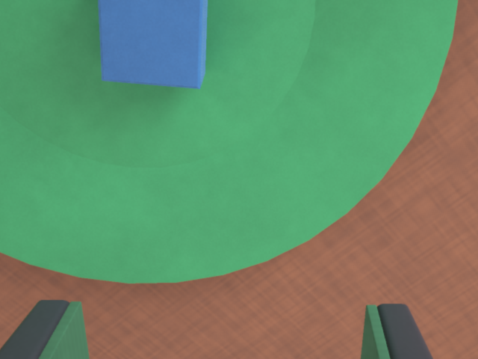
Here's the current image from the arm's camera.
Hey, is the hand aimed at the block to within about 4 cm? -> nope
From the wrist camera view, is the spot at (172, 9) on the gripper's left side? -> yep
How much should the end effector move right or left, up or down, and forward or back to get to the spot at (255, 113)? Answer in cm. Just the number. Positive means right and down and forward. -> [0.2, -1.6, 12.3]
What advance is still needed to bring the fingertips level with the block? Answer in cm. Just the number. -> 9.7
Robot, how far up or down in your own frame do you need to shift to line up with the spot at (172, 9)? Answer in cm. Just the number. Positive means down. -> -6.1
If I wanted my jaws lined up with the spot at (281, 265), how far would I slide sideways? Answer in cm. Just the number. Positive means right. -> 1.2
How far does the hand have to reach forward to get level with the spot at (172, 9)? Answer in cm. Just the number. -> 9.6
